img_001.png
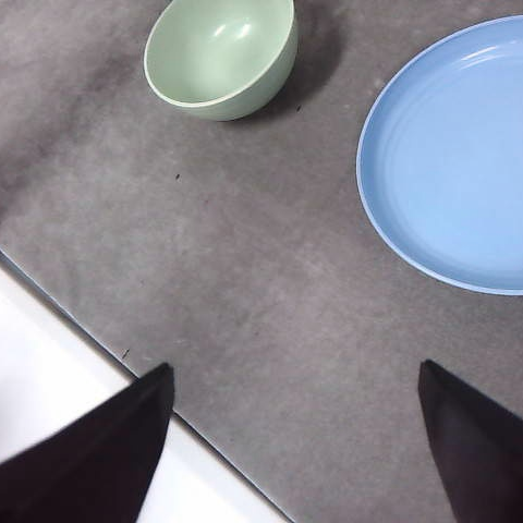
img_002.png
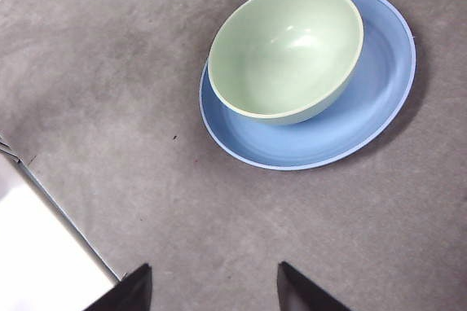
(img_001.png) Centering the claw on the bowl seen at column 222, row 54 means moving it 2.7 inches to the left and 3.3 inches up.
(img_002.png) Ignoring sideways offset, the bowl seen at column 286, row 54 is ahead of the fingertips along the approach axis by 11.7 inches.
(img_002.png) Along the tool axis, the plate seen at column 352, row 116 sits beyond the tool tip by 9.2 inches.
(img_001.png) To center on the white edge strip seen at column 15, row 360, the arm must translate left.
